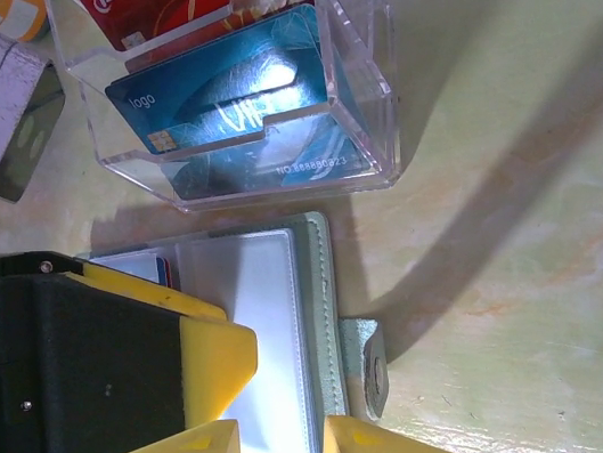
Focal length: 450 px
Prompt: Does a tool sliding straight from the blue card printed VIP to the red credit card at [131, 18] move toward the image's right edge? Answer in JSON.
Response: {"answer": "no"}

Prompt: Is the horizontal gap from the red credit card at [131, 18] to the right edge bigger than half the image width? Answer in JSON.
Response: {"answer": "yes"}

